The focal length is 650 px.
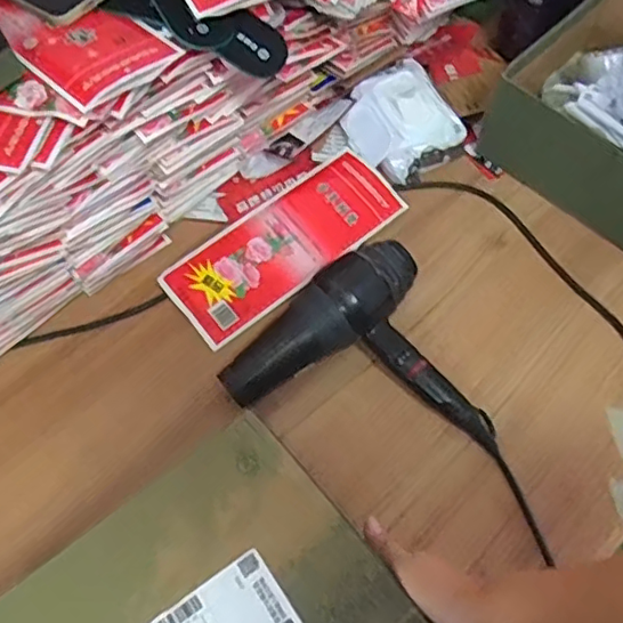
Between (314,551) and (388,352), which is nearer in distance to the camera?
(314,551)

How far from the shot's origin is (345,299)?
0.675m

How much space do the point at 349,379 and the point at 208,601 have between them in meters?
0.287

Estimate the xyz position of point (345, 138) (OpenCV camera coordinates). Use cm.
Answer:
(4.4, -22.7, 85.6)

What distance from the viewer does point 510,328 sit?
73.6 centimetres

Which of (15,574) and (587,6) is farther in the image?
(587,6)

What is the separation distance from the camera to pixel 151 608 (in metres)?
0.491

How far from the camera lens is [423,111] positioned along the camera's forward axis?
0.818m

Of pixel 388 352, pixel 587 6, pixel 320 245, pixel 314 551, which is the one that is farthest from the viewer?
pixel 587 6

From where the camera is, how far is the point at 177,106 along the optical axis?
2.242 feet

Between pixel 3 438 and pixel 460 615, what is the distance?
488 millimetres

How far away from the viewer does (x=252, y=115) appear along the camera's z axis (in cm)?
78.8

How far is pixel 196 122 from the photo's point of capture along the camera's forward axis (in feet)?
2.388

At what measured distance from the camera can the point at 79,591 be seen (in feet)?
1.620

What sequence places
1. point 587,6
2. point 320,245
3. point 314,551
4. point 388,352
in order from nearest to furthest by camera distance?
1. point 314,551
2. point 388,352
3. point 320,245
4. point 587,6

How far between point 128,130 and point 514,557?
1.836ft

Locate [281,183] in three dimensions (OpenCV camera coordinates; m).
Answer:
(-0.039, -0.167, 0.845)

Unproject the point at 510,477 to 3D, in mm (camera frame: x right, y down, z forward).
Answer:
(203, 169, 663)

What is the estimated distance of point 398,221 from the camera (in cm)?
81.2

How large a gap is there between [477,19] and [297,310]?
0.582m

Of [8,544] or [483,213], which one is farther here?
[483,213]

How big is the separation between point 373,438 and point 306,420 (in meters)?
0.072

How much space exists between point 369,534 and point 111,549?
0.206 meters
